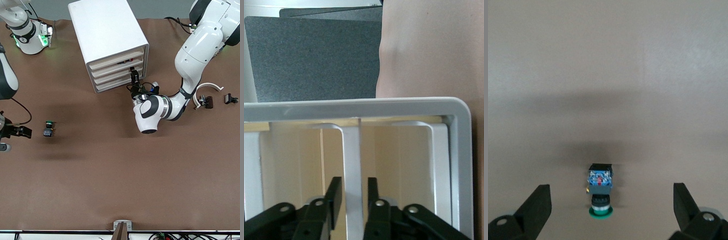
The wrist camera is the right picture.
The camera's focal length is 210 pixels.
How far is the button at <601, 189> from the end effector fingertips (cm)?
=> 15.8 cm.
